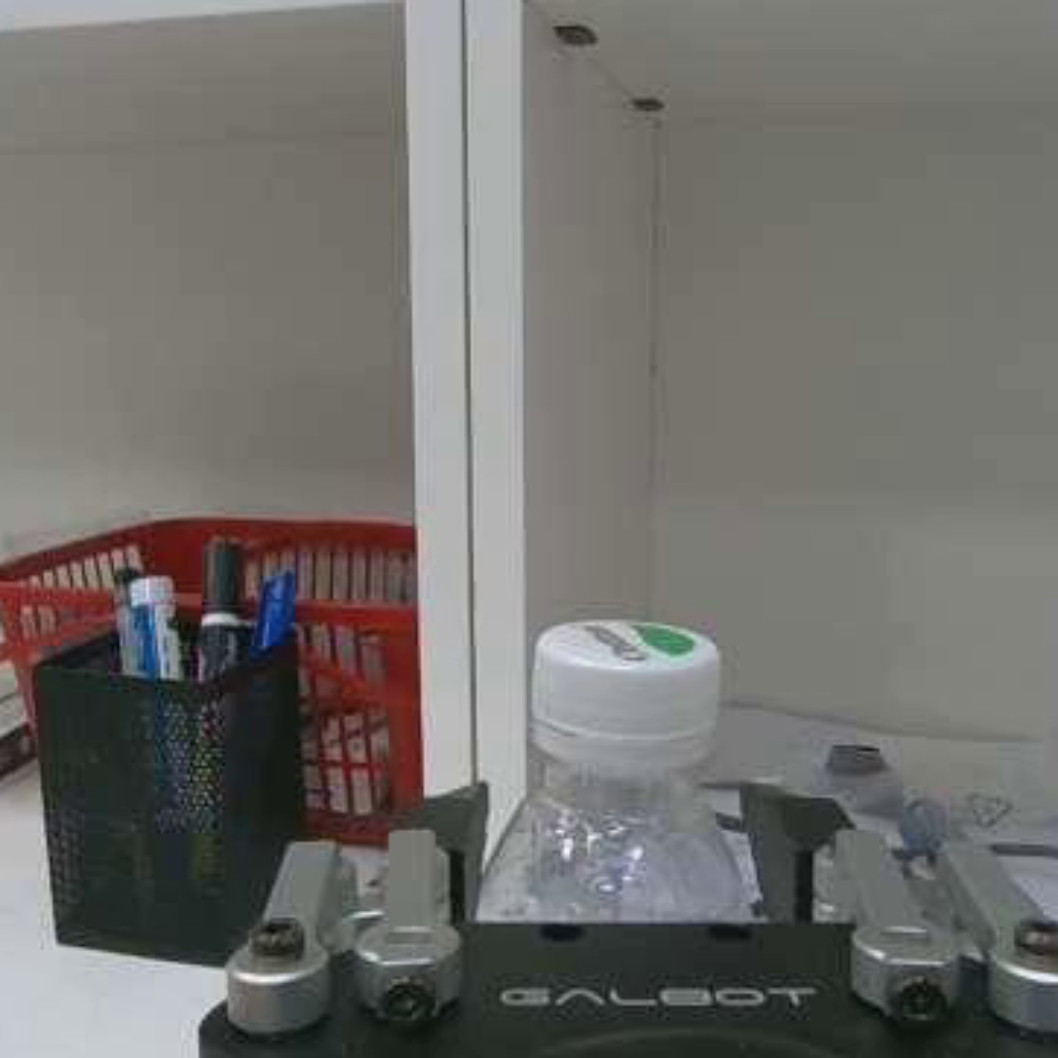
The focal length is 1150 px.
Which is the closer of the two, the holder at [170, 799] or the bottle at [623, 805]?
Should be the bottle.

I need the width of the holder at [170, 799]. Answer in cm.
roughly 9.7 cm

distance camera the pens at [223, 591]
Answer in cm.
The camera is 45.9 cm from the pens at [223, 591].

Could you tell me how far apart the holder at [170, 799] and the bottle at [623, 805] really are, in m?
approx 0.254 m

